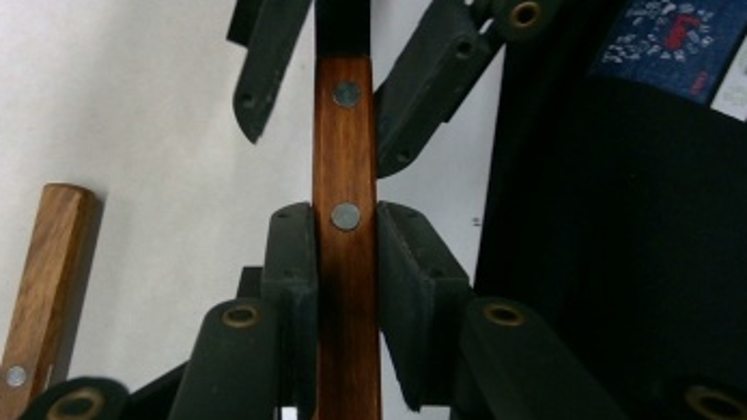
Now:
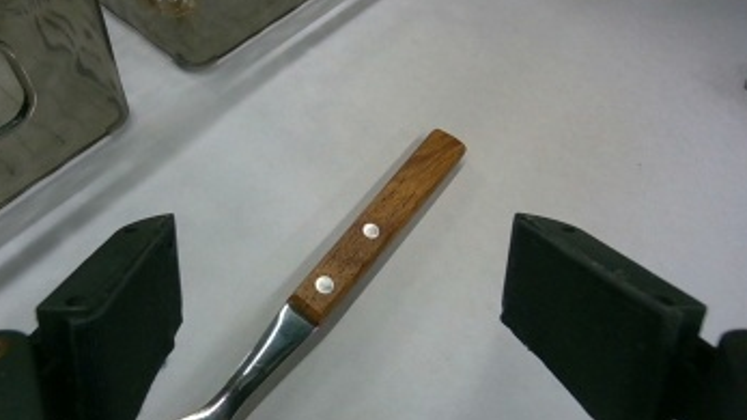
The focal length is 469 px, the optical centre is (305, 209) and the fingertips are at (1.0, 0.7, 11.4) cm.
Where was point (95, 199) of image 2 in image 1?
out of view
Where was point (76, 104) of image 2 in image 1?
out of view
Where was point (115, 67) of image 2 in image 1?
out of view
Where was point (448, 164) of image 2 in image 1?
[71, 229]
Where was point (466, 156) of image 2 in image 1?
[98, 193]
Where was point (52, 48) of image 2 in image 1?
out of view
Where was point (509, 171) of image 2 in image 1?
[158, 169]
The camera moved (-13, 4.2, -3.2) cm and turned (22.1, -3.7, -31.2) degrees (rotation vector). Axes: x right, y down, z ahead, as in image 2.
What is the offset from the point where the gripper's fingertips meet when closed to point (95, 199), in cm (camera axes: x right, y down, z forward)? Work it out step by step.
Match in image 1: out of view, so can't triangulate
Depth ≈ 16.8 cm
Right of the camera = (x - centre x) · depth / focal length = (95 - 305) · 16.8 / 469 = -7.5 cm
Down from the camera = (y - centre y) · depth / focal length = (199 - 209) · 16.8 / 469 = -0.4 cm
Offset = (right, down, depth) - fingertips = (-7.5, -0.4, 16.8) - (1.0, 0.7, 11.4) = (-8.5, -1.1, 5.4) cm
Between the fingers? no
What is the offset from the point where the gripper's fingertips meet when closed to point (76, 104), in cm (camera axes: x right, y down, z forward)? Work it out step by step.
Match in image 1: out of view, so can't triangulate
Depth ≈ 15.8 cm
Right of the camera = (x - centre x) · depth / focal length = (76 - 305) · 15.8 / 469 = -7.7 cm
Down from the camera = (y - centre y) · depth / focal length = (104 - 209) · 15.8 / 469 = -3.5 cm
Offset = (right, down, depth) - fingertips = (-7.7, -3.5, 15.8) - (1.0, 0.7, 11.4) = (-8.7, -4.2, 4.4) cm
Between the fingers? no
